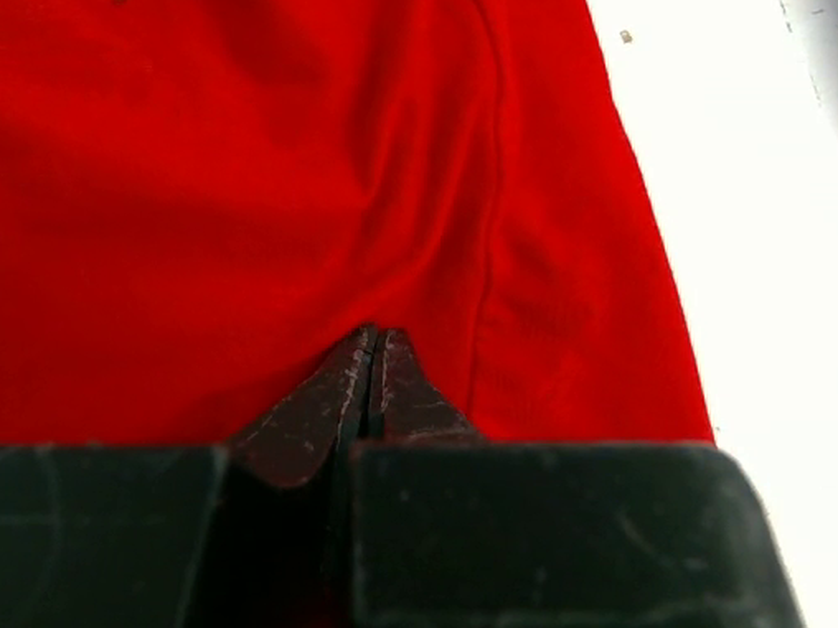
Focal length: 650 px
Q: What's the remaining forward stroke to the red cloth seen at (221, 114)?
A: The red cloth seen at (221, 114) is 1.2 inches ahead.
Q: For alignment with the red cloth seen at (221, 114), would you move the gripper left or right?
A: I'd say left.
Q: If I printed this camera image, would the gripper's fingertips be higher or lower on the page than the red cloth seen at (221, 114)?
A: The gripper's fingertips are lower in the camera image.
